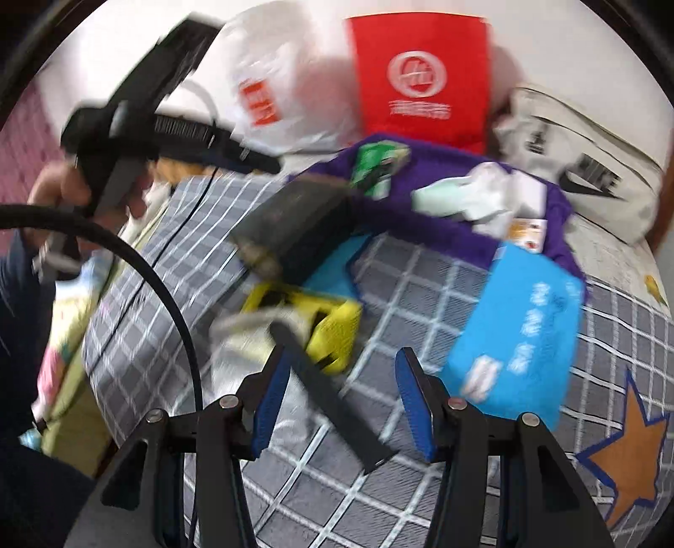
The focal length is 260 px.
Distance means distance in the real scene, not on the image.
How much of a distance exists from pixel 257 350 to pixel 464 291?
19.4cm

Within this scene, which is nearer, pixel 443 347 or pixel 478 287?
pixel 443 347

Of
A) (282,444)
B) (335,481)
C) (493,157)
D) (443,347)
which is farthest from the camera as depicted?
(493,157)

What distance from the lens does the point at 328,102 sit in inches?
15.09

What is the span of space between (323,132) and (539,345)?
46.3 cm

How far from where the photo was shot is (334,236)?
10.54 inches

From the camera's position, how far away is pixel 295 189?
265 millimetres

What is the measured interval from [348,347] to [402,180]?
10.43 inches

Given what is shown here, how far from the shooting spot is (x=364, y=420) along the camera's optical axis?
6.53 inches

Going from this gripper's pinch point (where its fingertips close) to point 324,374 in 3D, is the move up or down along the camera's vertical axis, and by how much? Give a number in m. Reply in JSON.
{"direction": "down", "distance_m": 0.026}

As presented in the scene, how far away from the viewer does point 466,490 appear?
41 mm

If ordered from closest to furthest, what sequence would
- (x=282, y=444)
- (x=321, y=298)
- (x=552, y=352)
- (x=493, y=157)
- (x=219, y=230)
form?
(x=552, y=352) → (x=282, y=444) → (x=321, y=298) → (x=219, y=230) → (x=493, y=157)

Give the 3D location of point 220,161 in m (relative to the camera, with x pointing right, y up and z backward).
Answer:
(-0.083, 0.086, -0.148)

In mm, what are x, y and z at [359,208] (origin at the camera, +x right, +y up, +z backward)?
(18, 87, -277)

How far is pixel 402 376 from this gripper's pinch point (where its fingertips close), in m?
0.03

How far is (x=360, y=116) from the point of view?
1.442ft

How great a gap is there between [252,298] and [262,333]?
3.8cm

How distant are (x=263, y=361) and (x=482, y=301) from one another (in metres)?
0.17

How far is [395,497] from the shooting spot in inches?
5.22

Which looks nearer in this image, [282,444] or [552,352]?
[552,352]

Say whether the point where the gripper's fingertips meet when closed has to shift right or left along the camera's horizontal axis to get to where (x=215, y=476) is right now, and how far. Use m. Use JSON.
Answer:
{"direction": "left", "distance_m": 0.032}

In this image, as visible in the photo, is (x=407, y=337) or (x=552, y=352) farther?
(x=407, y=337)

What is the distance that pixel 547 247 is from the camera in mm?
215

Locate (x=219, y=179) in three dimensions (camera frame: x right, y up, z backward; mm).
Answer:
(-230, 199, -414)

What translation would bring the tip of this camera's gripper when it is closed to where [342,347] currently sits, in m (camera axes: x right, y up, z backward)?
(-0.001, -0.010, -0.066)

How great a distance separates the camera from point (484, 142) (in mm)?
340

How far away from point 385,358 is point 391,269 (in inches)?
3.68
